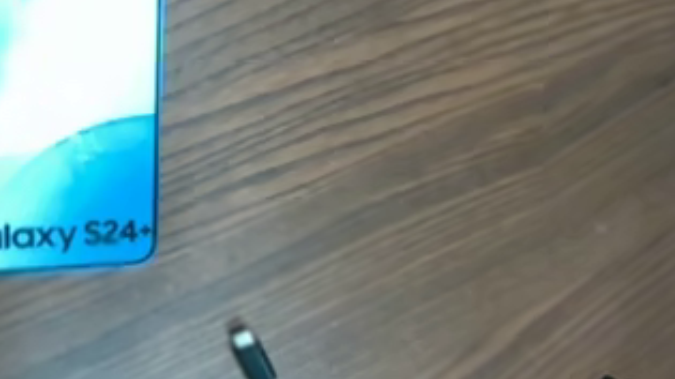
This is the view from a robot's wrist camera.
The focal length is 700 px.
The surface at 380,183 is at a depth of twelve inches.
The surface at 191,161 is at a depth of eleven inches.
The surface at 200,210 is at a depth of eleven inches.
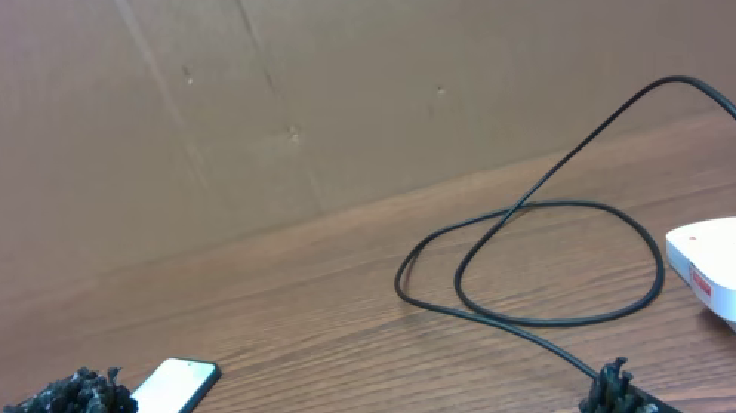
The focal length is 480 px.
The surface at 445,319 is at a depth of fifteen inches.
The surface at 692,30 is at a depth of twenty-one inches.
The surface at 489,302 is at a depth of fifteen inches.
